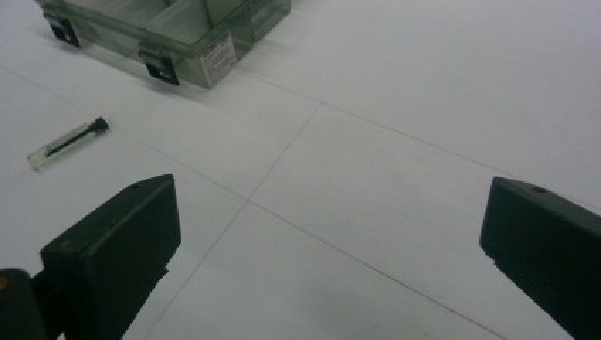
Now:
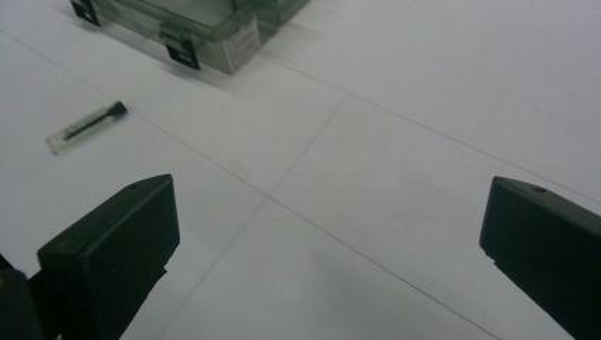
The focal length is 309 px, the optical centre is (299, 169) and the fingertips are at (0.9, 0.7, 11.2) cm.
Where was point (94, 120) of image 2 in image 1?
[75, 137]
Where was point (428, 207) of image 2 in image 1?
[405, 206]
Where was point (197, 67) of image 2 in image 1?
[177, 83]
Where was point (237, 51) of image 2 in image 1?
[214, 66]
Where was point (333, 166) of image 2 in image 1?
[310, 170]
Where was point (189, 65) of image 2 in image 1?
[168, 82]
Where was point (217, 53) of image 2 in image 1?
[195, 68]
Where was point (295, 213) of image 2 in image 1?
[275, 215]
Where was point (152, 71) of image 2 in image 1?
[132, 88]
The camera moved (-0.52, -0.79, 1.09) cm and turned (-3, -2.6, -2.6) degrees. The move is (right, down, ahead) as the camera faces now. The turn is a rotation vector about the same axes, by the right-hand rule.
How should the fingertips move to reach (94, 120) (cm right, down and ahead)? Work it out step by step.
Match in image 1: (75, 137)
Lens distortion: small
Without the rotation = (75, 137) rotated by (3, 2.6, 2.6) degrees = (96, 112)
Shift in y = 112 - 120 = -8 px, too small to triangulate
Depth ≈ 20.8 cm
Right of the camera ≈ -14.0 cm
Down from the camera ≈ -3.3 cm
Offset = (right, down, depth) - fingertips = (-14.0, -3.3, 20.8) - (0.9, 0.7, 11.2) = (-14.9, -4.0, 9.6) cm
Between the fingers? no
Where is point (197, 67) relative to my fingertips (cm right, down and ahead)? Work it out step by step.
Match in image 1: (177, 83)
Lens distortion: small
Without the rotation = (177, 83) rotated by (3, 2.6, 2.6) degrees = (195, 62)
Shift in y = 62 - 67 = -5 px, too small to triangulate
Depth ≈ 22.6 cm
Right of the camera = (x - centre x) × depth / focal length = (197 - 299) × 22.6 / 309 = -7.5 cm
Down from the camera = (y - centre y) × depth / focal length = (67 - 169) × 22.6 / 309 = -7.5 cm
Offset = (right, down, depth) - fingertips = (-7.5, -7.5, 22.6) - (0.9, 0.7, 11.2) = (-8.4, -8.2, 11.4) cm
Between the fingers? no
